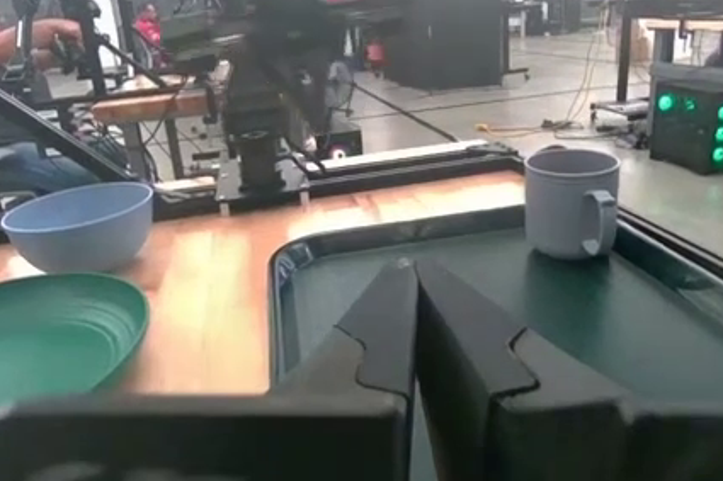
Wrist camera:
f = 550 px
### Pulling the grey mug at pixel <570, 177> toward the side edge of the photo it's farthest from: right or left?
left

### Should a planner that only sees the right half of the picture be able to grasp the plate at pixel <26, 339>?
no

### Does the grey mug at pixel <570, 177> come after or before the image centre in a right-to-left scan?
before

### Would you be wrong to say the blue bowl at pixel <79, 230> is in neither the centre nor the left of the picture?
yes

